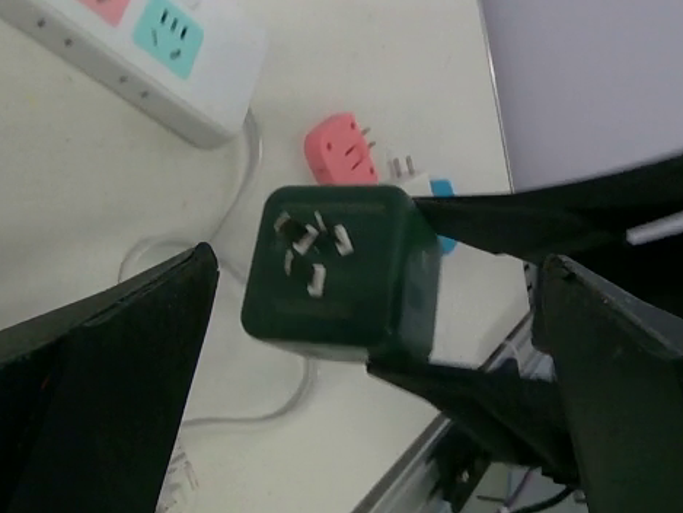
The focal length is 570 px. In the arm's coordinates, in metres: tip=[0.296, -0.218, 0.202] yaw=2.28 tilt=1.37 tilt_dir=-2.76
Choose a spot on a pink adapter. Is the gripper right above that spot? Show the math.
Pink adapter: at (338, 156)
Where the gripper would land: (24, 302)
Error right in the image ≈ 0.185 m
Error up in the image ≈ 0.128 m
Image right, in the arm's axes = (cos(yaw), sin(yaw)) = (cos(2.28), sin(2.28)) = (-0.651, 0.759)
Image up, in the arm's axes = (-sin(yaw), cos(yaw)) = (-0.759, -0.651)
Move = error right · image right + error up · image up = 0.185 · (-0.651, 0.759) + 0.128 · (-0.759, -0.651) = (-0.218, 0.057) m
Goal = tip + move = (0.296, -0.218) + (-0.218, 0.057) = (0.078, -0.161) m
Distance to move = √((-0.218)² + 0.057²) = 0.225 m
Lined up (within 0.02 m)? 0.225 ≥ 0.02, so no
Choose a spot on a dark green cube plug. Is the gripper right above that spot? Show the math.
Dark green cube plug: at (345, 273)
Where the gripper would land: (24, 302)
Error right in the image ≈ 0.027 m
Error up in the image ≈ 0.004 m
Image right, in the arm's axes = (cos(yaw), sin(yaw)) = (cos(2.28), sin(2.28)) = (-0.651, 0.759)
Image up, in the arm's axes = (-sin(yaw), cos(yaw)) = (-0.759, -0.651)
Move = error right · image right + error up · image up = 0.027 · (-0.651, 0.759) + 0.004 · (-0.759, -0.651) = (-0.021, 0.018) m
Goal = tip + move = (0.296, -0.218) + (-0.021, 0.018) = (0.275, -0.200) m
Distance to move = √((-0.021)² + 0.018²) = 0.028 m
Lined up (within 0.02 m)? 0.028 ≥ 0.02, so no
